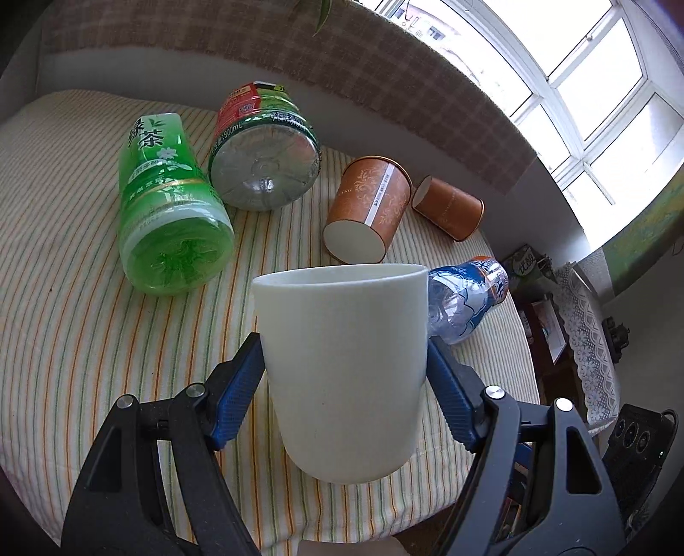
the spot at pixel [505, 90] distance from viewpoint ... 35.8 inches.
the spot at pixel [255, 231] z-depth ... 7.6 inches.
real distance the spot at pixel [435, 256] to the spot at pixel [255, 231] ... 8.5 inches.
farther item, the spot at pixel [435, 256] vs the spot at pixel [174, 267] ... The spot at pixel [435, 256].
